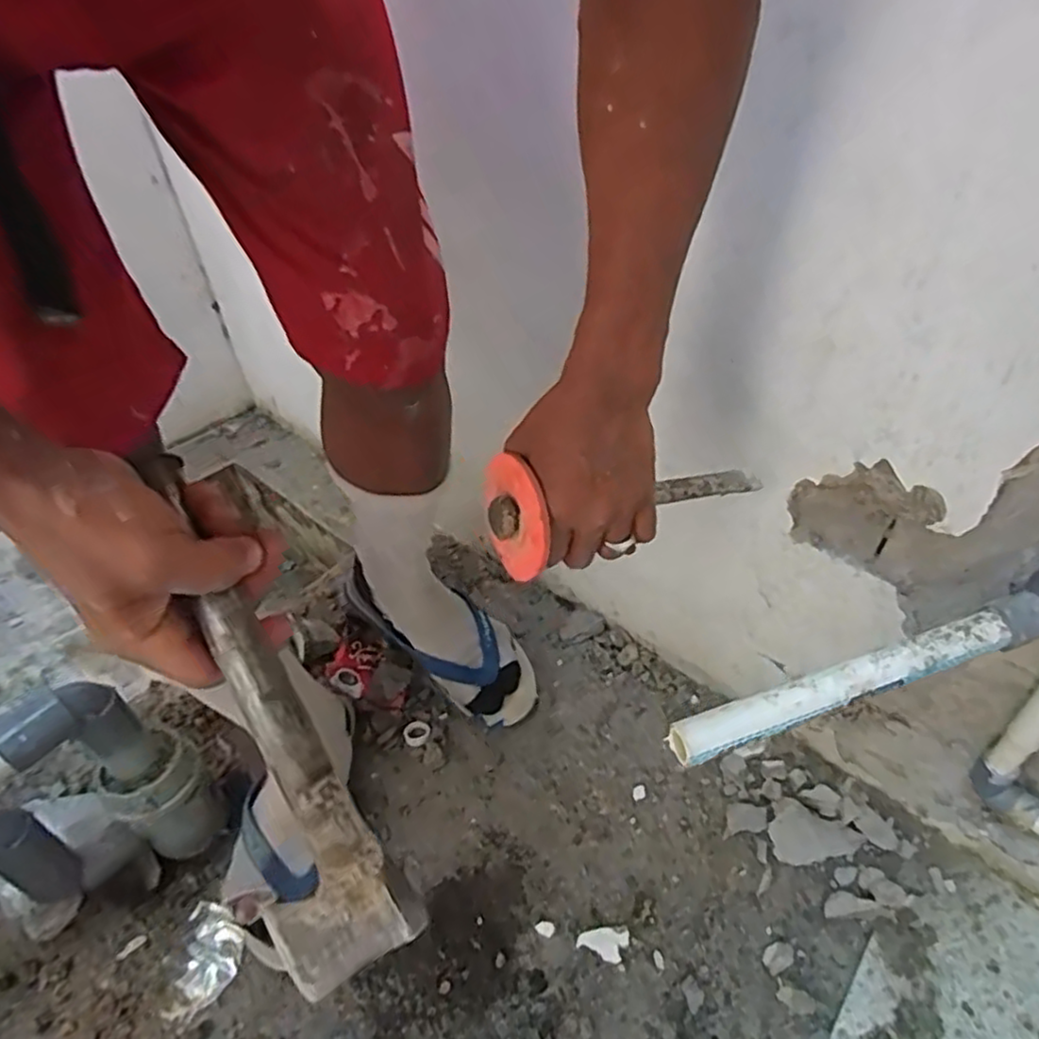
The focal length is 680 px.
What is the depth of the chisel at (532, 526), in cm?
45.3
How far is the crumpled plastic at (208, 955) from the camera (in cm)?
58.0
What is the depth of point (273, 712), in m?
0.300
